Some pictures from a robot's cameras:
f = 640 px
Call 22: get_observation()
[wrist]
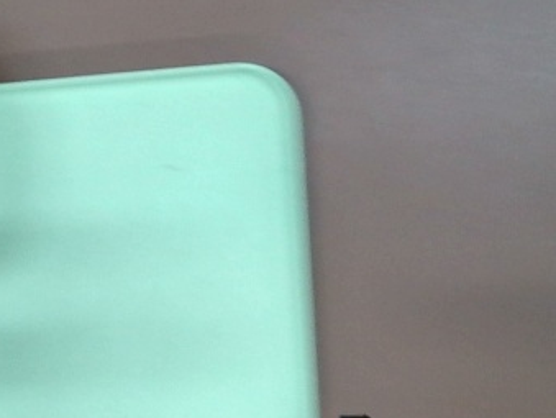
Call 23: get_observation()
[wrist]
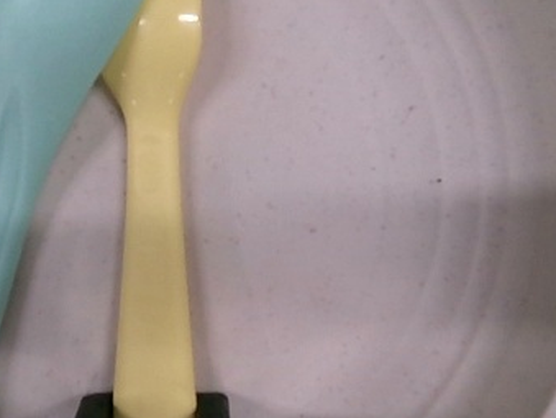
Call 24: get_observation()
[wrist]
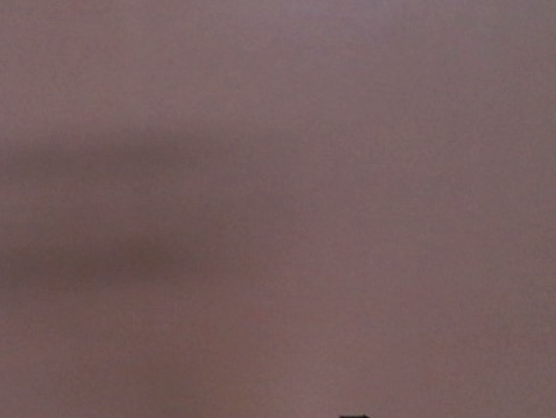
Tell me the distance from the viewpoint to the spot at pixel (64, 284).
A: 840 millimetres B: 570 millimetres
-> B
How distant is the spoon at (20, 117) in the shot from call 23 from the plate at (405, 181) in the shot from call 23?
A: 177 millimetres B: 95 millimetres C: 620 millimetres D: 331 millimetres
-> B
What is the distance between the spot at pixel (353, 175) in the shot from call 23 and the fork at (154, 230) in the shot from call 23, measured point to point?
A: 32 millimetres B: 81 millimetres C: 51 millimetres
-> C
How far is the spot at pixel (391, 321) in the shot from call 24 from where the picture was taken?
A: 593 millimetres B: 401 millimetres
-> A
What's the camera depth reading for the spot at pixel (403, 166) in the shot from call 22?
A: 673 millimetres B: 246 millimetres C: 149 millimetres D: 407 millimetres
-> D
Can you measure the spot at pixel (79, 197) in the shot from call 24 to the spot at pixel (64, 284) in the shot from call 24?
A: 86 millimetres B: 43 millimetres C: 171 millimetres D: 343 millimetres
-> A
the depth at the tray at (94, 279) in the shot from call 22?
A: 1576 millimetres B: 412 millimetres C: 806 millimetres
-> B
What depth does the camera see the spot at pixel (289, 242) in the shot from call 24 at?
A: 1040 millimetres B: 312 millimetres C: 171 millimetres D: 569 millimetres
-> D
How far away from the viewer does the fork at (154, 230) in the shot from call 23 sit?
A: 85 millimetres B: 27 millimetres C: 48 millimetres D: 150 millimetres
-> D
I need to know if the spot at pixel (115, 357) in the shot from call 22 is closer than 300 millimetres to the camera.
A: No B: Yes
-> A
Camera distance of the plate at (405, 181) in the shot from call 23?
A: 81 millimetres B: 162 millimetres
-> B
